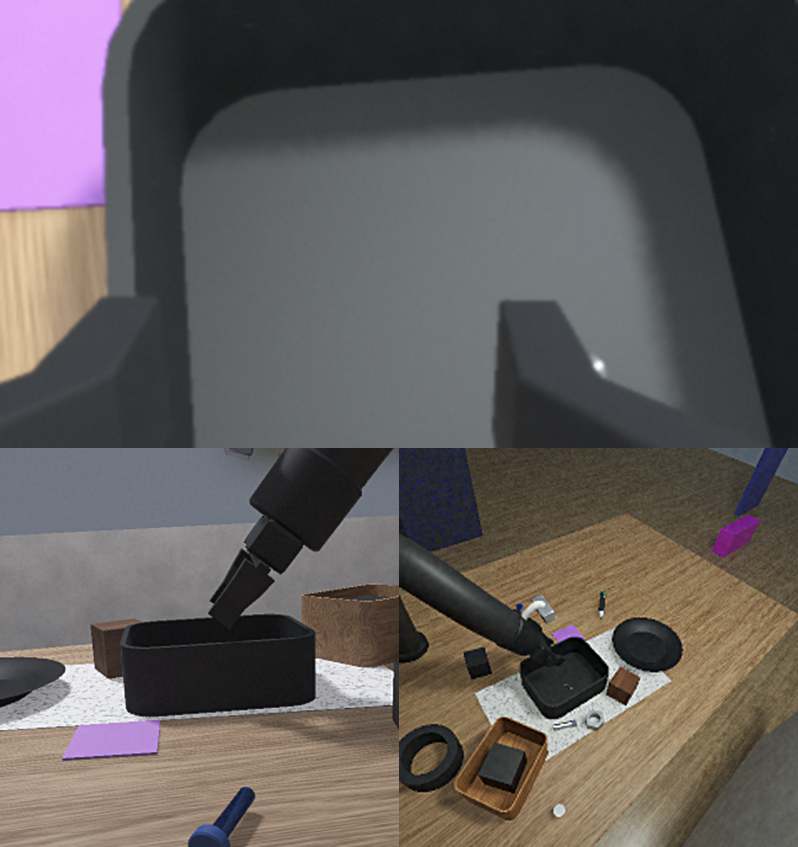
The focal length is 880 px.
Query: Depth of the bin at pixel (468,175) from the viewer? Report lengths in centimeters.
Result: 22.6 cm
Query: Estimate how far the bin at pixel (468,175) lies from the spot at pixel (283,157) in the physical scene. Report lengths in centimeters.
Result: 4.8 cm
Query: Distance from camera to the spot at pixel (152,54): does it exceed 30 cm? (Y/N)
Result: N
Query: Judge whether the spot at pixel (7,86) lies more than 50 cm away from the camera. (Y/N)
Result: N
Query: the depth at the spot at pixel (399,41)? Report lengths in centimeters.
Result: 21.4 cm
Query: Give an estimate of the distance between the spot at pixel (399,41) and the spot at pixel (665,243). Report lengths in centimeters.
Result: 8.4 cm
